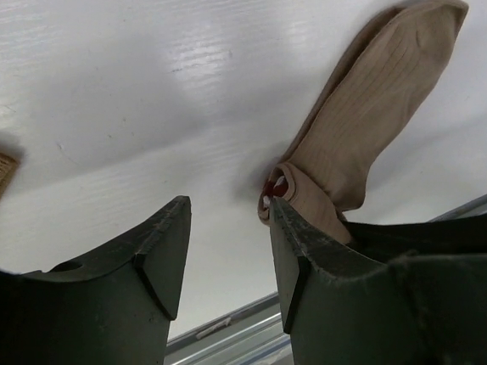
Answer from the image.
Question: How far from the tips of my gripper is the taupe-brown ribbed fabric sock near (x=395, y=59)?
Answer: 13.7 centimetres

